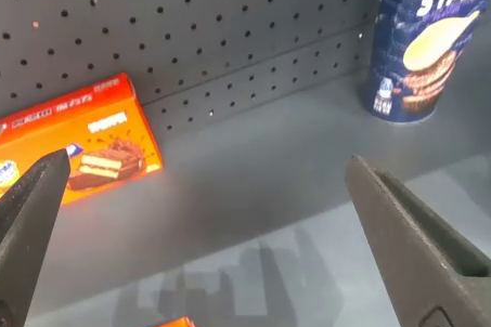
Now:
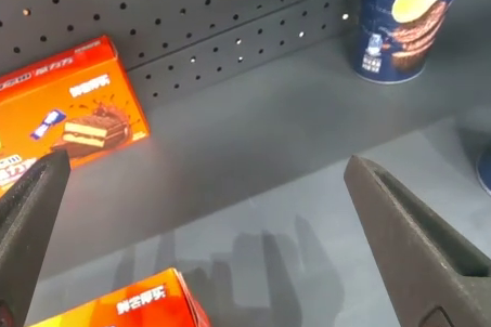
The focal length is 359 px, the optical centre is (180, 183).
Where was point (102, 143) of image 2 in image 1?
[116, 174]
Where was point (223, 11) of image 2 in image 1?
[238, 51]
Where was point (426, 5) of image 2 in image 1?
[437, 54]
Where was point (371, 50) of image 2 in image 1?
[382, 92]
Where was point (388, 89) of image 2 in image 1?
[400, 129]
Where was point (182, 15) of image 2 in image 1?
[198, 55]
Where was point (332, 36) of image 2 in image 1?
[344, 74]
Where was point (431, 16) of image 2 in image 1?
[442, 64]
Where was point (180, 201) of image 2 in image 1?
[191, 236]
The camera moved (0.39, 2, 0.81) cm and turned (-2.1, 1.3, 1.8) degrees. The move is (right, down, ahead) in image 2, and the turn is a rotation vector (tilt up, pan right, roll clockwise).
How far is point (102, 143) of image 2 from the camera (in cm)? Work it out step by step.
Same point in image 1: (116, 174)
Lens distortion: small
With the camera's turn undone = (116, 174) rotated by (2.1, -1.3, -1.8) degrees = (107, 163)
Parallax in y = 163 − 143 = 20 px
Pixels from centre = 163 − 183 = -20 px
Depth = (focal length × move down − pixels from centre × move ahead) / parallax = (359 × 2 − (-20) × 0.81) / 20 = (718 − (-16.2)) / 20 = 734.2 / 20 = 36.7 cm
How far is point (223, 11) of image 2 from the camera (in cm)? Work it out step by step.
Same point in image 1: (238, 51)
Lens distortion: small
With the camera's turn undone = (238, 51) rotated by (2.1, -1.3, -1.8) degrees = (226, 35)
Parallax in y = 35 − 11 = 24 px
Pixels from centre = 35 − 183 = -148 px
Depth = (focal length × move down − pixels from centre × move ahead) / parallax = (359 × 2 − (-148) × 0.81) / 24 = (718 − (-119.88)) / 24 = 837.88 / 24 = 34.9 cm
